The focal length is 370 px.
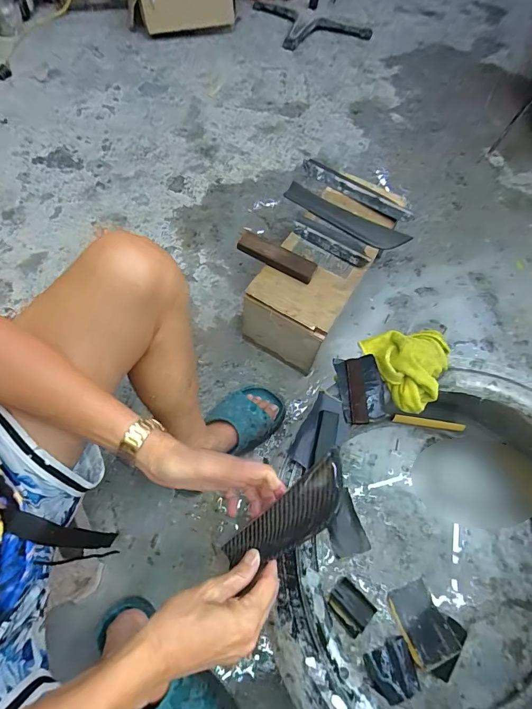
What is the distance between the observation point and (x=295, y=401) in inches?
31.75

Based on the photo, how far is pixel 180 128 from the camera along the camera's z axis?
1.18 metres

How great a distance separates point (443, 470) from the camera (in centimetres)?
75.5

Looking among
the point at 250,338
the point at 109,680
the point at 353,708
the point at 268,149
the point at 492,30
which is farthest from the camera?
the point at 492,30

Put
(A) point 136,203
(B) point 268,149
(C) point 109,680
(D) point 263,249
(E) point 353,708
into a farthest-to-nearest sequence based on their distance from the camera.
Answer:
(B) point 268,149 → (A) point 136,203 → (D) point 263,249 → (E) point 353,708 → (C) point 109,680

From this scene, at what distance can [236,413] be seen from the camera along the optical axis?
723 millimetres

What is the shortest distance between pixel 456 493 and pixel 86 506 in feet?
2.34

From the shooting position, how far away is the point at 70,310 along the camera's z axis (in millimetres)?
371

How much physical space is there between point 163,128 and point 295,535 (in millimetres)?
1254

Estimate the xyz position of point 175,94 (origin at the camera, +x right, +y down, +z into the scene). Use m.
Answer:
(-0.302, -0.865, 1.241)

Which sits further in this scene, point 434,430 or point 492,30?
point 492,30

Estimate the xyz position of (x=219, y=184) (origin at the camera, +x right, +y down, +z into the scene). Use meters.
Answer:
(-0.135, -0.496, 1.088)

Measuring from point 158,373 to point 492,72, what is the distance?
167.8 cm

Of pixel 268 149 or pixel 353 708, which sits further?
pixel 268 149

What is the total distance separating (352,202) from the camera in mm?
831

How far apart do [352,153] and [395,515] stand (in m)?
1.06

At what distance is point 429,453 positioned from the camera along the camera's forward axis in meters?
0.77

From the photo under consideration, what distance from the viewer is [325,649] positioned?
432 millimetres

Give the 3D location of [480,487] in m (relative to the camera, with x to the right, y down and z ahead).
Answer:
(0.427, 0.265, 0.742)

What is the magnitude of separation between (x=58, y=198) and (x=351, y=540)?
43.77 inches

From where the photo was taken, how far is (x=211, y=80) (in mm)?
1324

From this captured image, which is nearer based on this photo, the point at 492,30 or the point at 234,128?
the point at 234,128

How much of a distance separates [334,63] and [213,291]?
42.70 inches
